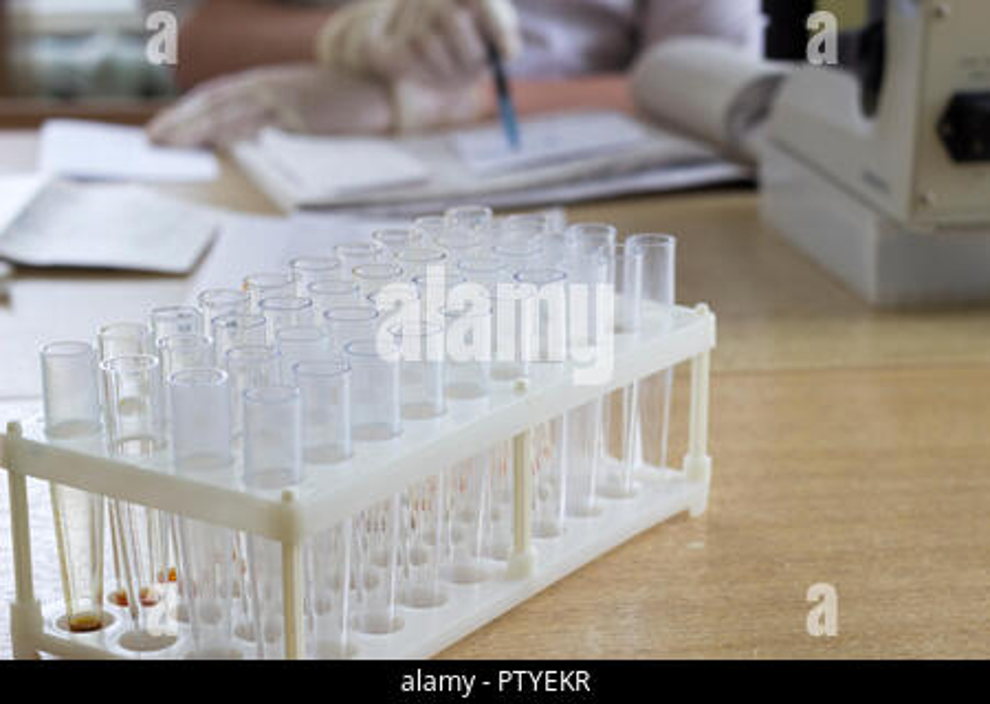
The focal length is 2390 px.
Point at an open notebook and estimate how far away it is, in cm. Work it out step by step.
Pixel: (551, 152)
Opposite edges: (265, 188), (766, 108)
Span in pixels = √((766 − 265)² + (188 − 108)²) = 507 px
True span ≈ 31.8 cm
Depth = focal length × true span ÷ span in pixels = 2390 × 31.8 ÷ 507 = 149.9 cm
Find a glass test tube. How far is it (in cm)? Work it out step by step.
Pixel: (628, 394)
Opposite edges: (617, 496), (630, 247)
Span in pixels = √((630 − 617)² + (496 − 247)²) = 249 px
True span ≈ 10.2 cm
Depth = focal length × true span ÷ span in pixels = 2390 × 10.2 ÷ 249 = 97.9 cm
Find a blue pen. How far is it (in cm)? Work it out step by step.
Pixel: (504, 97)
Opposite edges: (489, 40), (515, 148)
Span in pixels = √((515 − 489)² + (148 − 40)²) = 111 px
True span ≈ 7.2 cm
Depth = focal length × true span ÷ span in pixels = 2390 × 7.2 ÷ 111 = 155.0 cm
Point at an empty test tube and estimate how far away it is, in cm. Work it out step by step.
Pixel: (654, 324)
Opposite edges: (650, 465), (658, 234)
Span in pixels = √((658 − 650)² + (465 − 234)²) = 231 px
True span ≈ 9.6 cm
Depth = focal length × true span ÷ span in pixels = 2390 × 9.6 ÷ 231 = 99.3 cm
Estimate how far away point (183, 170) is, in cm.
152.9
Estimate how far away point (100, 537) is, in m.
0.882
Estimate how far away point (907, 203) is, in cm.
118.7
